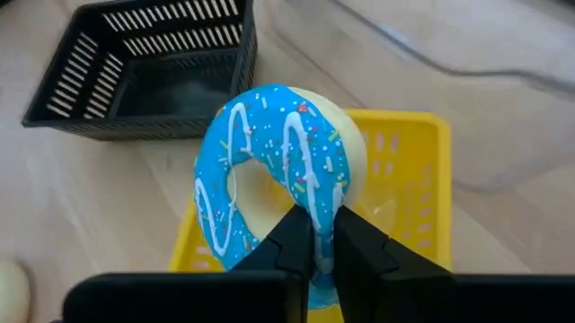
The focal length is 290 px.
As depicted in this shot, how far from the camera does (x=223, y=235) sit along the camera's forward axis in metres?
0.106

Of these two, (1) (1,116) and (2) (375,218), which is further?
(1) (1,116)

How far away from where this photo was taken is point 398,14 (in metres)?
0.220

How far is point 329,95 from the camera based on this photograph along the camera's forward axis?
0.681 ft

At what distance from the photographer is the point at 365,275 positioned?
0.065 m

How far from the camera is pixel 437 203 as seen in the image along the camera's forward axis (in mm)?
114

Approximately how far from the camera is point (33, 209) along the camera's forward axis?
0.234m

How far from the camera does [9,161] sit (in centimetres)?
26.1

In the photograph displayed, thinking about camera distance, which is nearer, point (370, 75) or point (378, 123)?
point (378, 123)

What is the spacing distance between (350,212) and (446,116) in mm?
127

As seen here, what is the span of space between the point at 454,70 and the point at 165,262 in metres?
0.229

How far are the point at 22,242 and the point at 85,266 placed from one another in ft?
0.222

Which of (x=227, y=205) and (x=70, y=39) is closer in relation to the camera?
(x=227, y=205)

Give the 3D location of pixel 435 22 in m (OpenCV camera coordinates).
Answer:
(0.106, -0.102, 0.210)

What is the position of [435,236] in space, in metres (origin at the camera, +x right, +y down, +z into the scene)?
(0.056, 0.028, 0.111)

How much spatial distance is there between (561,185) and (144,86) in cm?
30.1

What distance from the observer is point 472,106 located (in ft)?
0.592

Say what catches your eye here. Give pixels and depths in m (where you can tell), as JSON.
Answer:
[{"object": "yellow basket", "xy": [406, 170], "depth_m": 0.142}, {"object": "blue-iced donut", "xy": [269, 179]}]
